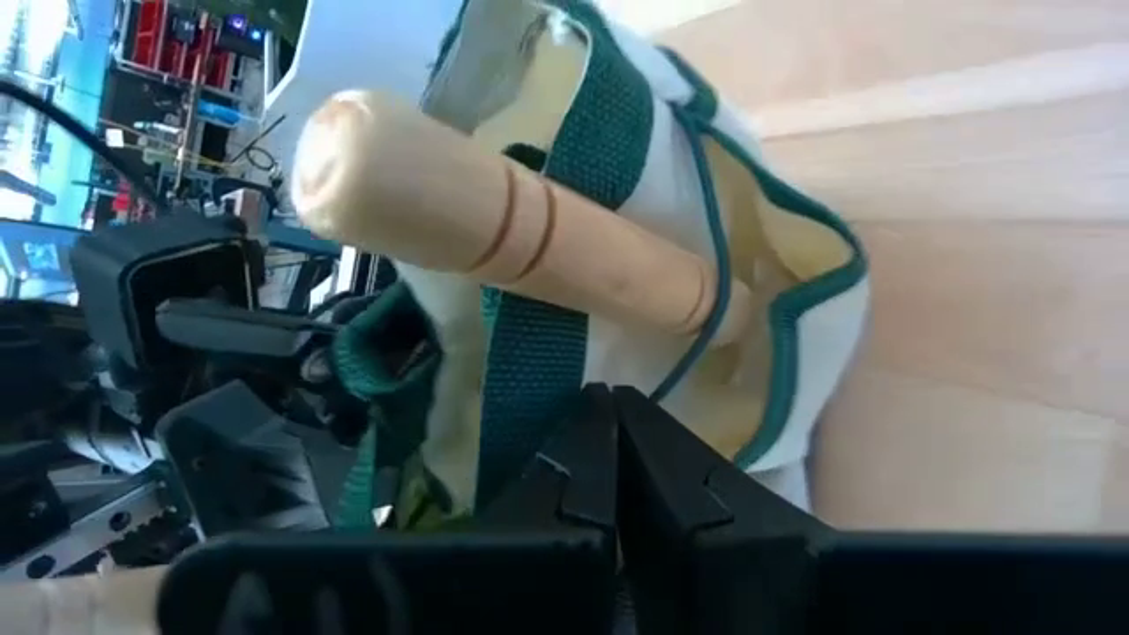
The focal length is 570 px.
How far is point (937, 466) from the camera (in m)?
0.16
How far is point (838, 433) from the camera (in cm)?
18.5
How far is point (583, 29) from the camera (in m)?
0.10
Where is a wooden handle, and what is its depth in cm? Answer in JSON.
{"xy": [401, 191], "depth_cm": 7.7}
